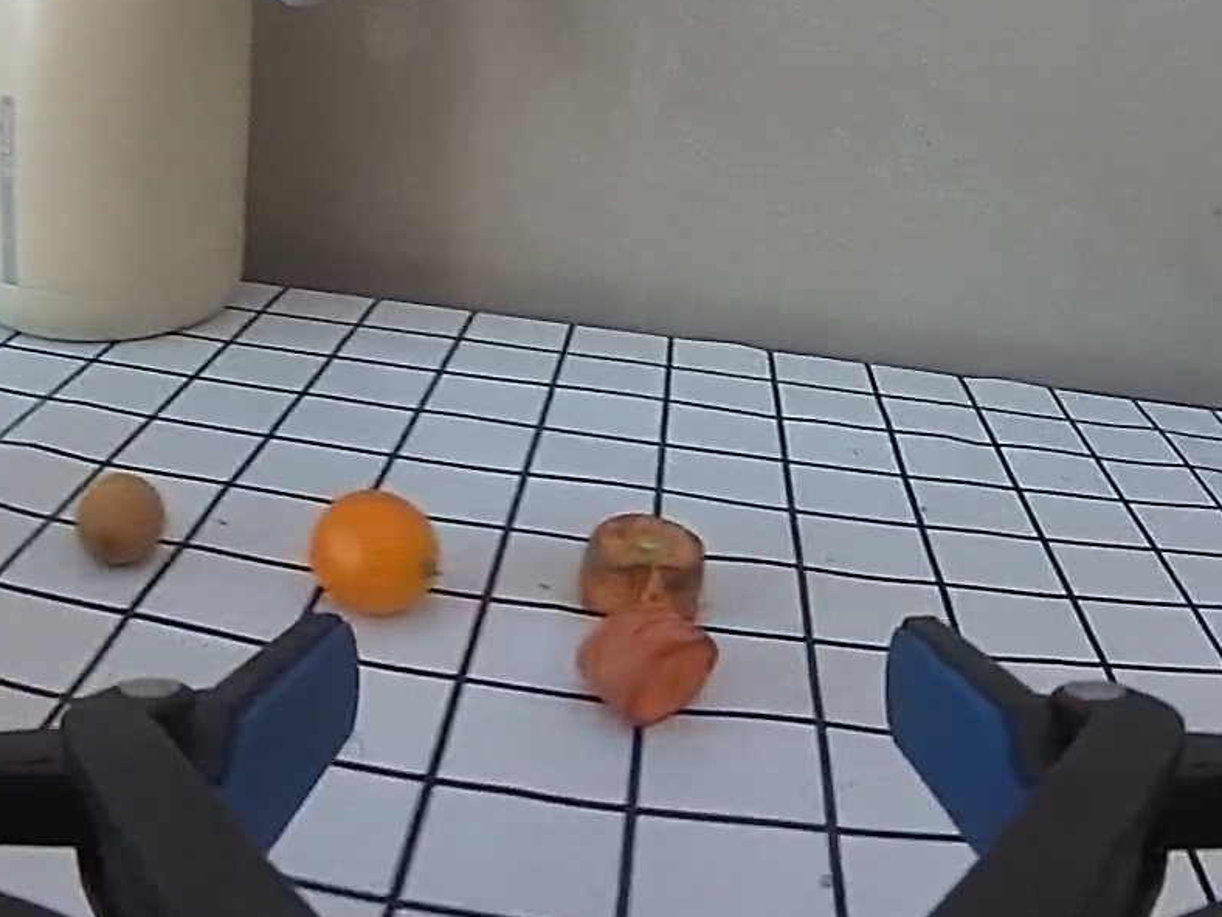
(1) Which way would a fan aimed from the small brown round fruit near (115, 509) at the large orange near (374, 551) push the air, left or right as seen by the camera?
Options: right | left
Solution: right
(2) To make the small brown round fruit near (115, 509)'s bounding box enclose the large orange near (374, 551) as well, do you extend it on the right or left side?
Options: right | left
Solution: right
